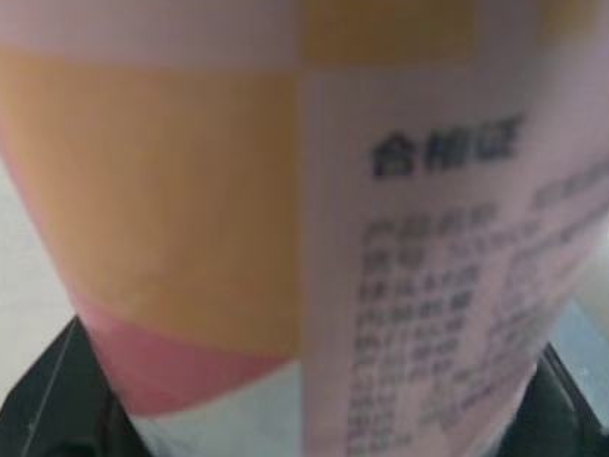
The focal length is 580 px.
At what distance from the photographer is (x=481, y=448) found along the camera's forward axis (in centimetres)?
6.4

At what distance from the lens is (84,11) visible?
0.129 ft

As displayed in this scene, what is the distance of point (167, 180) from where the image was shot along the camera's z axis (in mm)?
46

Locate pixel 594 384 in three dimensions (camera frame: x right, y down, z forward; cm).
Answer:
(3.0, 1.6, 6.2)

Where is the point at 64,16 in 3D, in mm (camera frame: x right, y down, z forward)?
(-17, -15, 40)

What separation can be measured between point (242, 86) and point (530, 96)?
2.1 cm

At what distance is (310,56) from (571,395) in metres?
0.045

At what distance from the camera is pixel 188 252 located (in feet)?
0.161

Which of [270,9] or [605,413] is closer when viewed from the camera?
[270,9]

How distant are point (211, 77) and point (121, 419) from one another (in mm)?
41

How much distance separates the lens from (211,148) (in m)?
0.043

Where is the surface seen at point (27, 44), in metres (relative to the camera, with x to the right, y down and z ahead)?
(-0.021, -0.014, 0.044)

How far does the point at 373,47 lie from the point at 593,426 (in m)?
0.044

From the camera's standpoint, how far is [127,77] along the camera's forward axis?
0.136 ft

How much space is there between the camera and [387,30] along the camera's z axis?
39 millimetres

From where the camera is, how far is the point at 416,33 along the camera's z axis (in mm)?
39

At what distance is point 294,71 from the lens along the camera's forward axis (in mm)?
40
